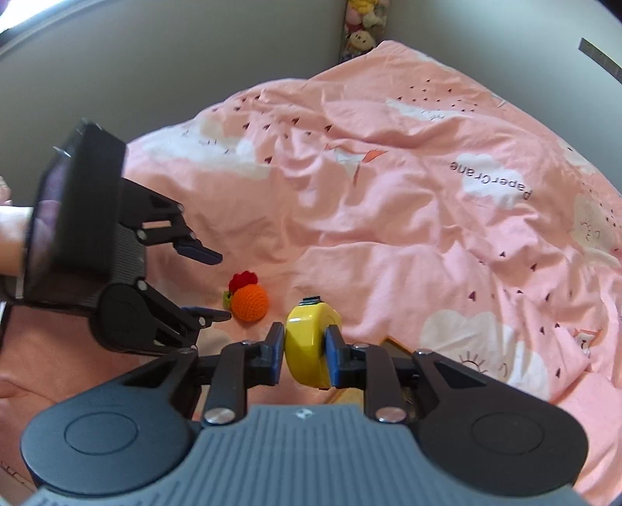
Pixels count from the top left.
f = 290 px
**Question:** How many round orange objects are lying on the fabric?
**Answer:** There is one round orange object on the fabric.

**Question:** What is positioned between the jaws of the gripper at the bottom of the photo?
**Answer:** A rounded yellow object with a black part on top is between the jaws.

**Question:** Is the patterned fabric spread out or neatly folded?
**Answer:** Spread out and wrinkled.

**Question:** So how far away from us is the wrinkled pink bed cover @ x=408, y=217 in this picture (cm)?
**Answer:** 38.6

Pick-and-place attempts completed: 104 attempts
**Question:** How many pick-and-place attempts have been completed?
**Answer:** 104 attempts.

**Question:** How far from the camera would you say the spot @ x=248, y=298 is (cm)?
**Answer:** 29.7

